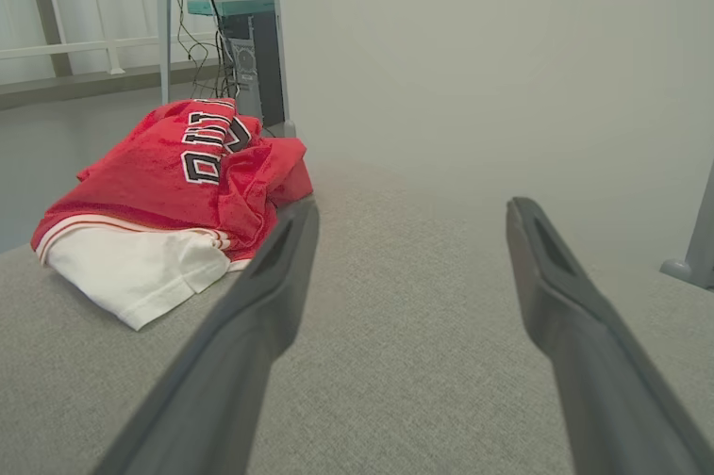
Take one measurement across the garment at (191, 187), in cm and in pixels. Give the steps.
Real size: about 19.9 cm
Opposite edges: (90, 300), (255, 117)
Apparent size = sqrt((255 - 90)^2 + (300 - 117)^2) = 246 px
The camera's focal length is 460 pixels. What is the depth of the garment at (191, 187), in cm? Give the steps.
Distance from the camera = focal length * real size / apparent size = 460 * 19.9 / 246 = 37.2 cm
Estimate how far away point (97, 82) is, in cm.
232.5
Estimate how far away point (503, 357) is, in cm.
28.3
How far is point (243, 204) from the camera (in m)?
0.38
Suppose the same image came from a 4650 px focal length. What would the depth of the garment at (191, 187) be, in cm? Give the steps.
Distance from the camera = focal length * real size / apparent size = 4650 * 19.9 / 246 = 376.2 cm
